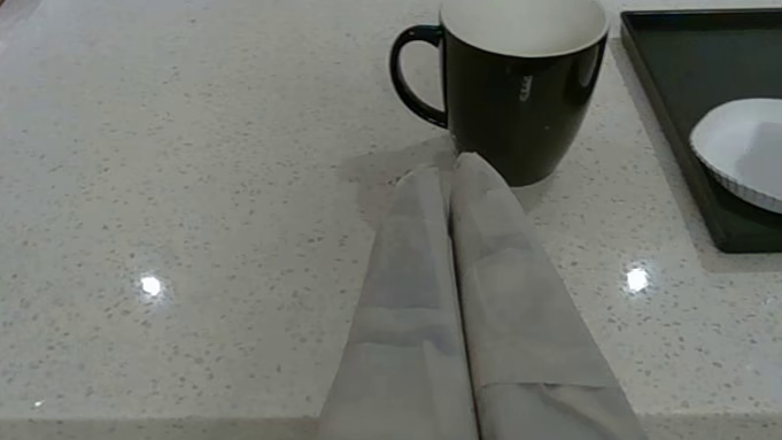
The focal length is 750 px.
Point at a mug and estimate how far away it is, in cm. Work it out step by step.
Location: (518, 74)
Endpoints: (439, 15), (585, 113)
Size in the image = √((585 − 439)² + (113 − 15)²) = 176 px
True size ≈ 9.7 cm
Distance = focal length × true size / size in the image = 750 × 9.7 / 176 = 41.3 cm
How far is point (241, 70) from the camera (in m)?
0.56
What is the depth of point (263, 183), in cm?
46.5
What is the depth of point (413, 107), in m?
0.45
